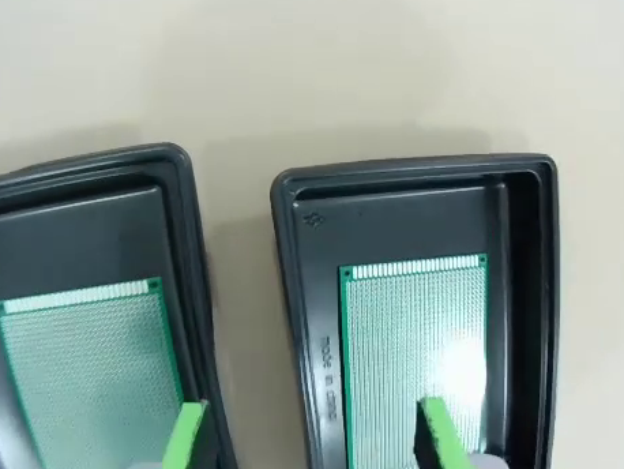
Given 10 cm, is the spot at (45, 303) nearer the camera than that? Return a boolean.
False
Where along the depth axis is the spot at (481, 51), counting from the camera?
Approximately 23.5 cm
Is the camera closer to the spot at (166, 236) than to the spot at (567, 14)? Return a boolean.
True
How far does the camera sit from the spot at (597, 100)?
Approximately 25.7 cm
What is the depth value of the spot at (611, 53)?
Approximately 25.8 cm
